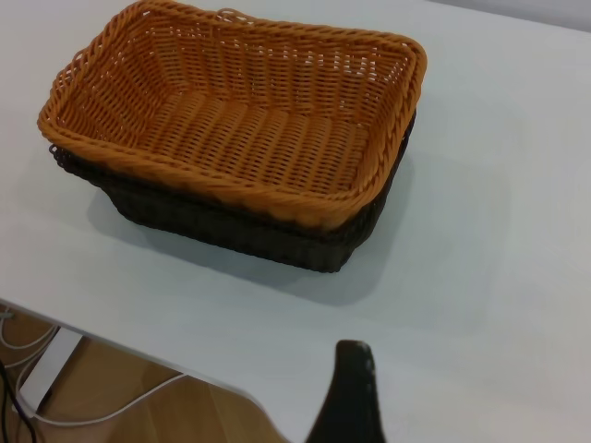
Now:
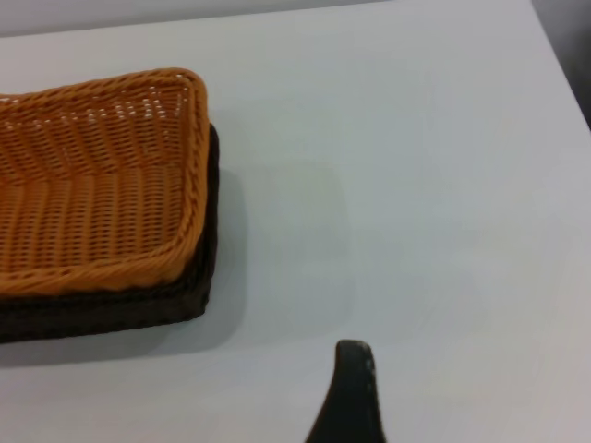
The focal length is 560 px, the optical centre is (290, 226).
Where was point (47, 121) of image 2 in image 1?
[270, 50]
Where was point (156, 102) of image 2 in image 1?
[372, 64]
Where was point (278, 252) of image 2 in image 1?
[429, 244]
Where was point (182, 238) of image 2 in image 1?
[360, 192]
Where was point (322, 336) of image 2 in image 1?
[445, 339]
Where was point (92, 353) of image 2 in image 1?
[232, 267]
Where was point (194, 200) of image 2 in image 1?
[382, 162]
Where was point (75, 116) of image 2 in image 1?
[295, 54]
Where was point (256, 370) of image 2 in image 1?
[369, 343]
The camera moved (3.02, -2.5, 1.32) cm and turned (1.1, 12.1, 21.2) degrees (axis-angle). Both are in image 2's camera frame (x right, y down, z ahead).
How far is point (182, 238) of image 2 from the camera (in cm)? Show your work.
In image 1: (360, 192)
Lens distortion: small
Corrected for the turn = (360, 192) rotated by (-1.1, -12.1, -21.2) degrees = (229, 201)
Shift in x = 229 − 182 = 47 px
Pixels from centre = 229 − 290 = -61 px
Depth = (focal length × move right − pixels from centre × move ahead) ÷ shift = (560 × 3.02 − (-61) × 1.32) ÷ 47 = (1691.2 − (-80.52)) ÷ 47 = 1771.72 ÷ 47 = 37.7 cm
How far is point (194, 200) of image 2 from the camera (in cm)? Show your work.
In image 1: (382, 162)
Lens distortion: small
Corrected for the turn = (382, 162) rotated by (-1.1, -12.1, -21.2) degrees = (238, 166)
Shift in x = 238 − 194 = 44 px
Pixels from centre = 238 − 290 = -52 px
Depth = (focal length × move right − pixels from centre × move ahead) ÷ shift = (560 × 3.02 − (-52) × 1.32) ÷ 44 = (1691.2 − (-68.64)) ÷ 44 = 1759.84 ÷ 44 = 40.0 cm
